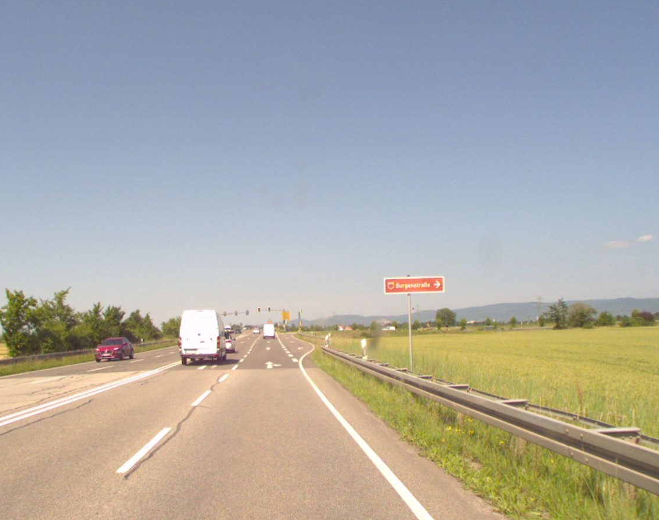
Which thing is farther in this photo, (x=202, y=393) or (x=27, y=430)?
(x=202, y=393)

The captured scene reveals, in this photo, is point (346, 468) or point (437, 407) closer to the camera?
point (346, 468)

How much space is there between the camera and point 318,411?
35.6 ft

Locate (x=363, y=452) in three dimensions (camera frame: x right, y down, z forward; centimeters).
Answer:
(41, 242, 706)

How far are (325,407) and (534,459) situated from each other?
6.21m

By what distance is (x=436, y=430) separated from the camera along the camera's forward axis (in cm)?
802

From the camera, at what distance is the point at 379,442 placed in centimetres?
780

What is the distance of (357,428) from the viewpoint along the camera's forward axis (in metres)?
8.99

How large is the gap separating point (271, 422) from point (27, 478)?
4.53m

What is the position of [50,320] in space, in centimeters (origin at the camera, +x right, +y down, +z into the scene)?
(-2210, 465, 4226)

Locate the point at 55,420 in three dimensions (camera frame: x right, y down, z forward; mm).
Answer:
(-4982, 2859, 9548)

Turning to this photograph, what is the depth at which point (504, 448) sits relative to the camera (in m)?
6.51

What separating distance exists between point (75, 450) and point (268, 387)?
897 centimetres

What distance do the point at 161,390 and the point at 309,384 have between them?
171 inches

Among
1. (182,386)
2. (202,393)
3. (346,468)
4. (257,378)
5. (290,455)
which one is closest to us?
(346,468)

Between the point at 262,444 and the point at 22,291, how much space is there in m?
39.5

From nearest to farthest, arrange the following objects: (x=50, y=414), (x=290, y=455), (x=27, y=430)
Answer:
1. (x=290, y=455)
2. (x=27, y=430)
3. (x=50, y=414)

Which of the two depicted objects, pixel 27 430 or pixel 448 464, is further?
pixel 27 430

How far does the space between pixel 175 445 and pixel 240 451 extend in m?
1.05

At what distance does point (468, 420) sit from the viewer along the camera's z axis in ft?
25.3

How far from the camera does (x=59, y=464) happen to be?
248 inches

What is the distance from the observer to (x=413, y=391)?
10158 mm

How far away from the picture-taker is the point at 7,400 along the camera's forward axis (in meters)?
12.8
